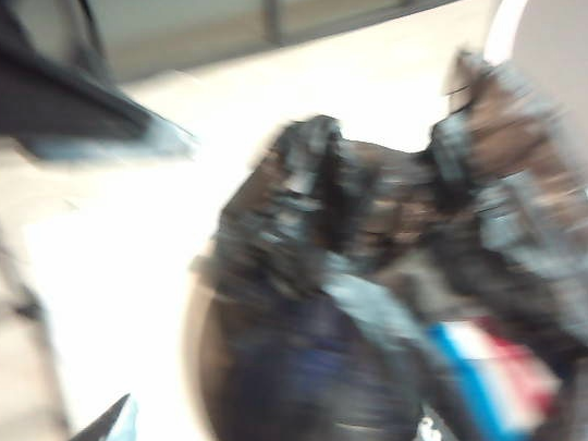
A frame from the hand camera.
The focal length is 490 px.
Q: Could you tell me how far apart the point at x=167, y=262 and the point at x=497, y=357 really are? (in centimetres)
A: 48.6 cm
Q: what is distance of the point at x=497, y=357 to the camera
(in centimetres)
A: 21.6 cm
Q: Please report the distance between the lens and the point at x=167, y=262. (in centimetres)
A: 63.3 cm
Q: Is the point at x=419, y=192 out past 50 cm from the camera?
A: nope
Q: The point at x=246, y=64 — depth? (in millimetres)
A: 2917 mm
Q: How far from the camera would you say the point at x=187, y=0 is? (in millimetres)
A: 2710 mm
